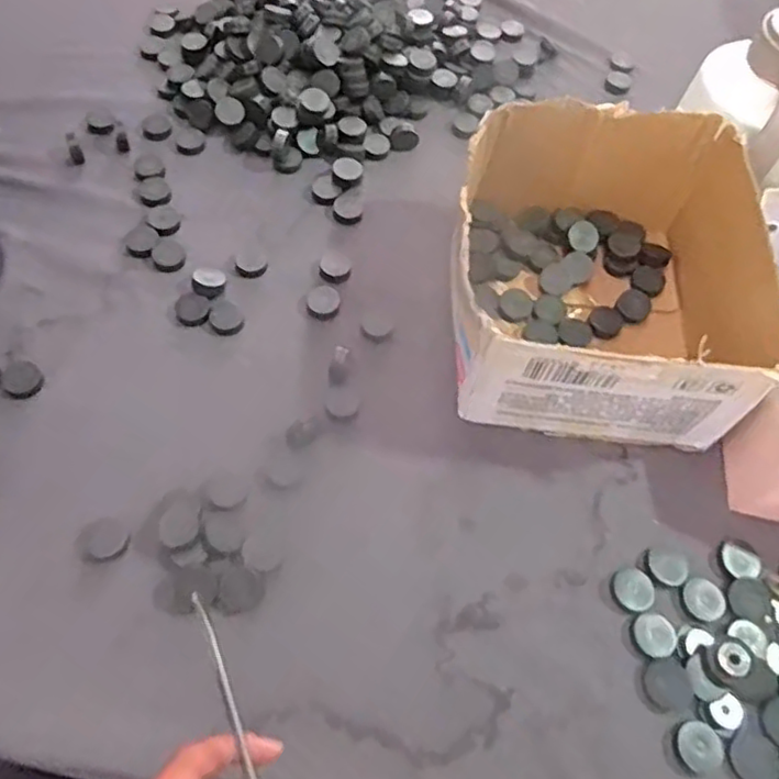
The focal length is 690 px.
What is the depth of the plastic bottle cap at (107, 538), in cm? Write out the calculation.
Endpoints: (77, 539), (131, 539)
Physical size ≈ 4.3 cm
Apparent size = 131 - 77 = 54 px
Depth = focal length * physical size / apparent size = 690 * 4.3 / 54 = 54.9 cm
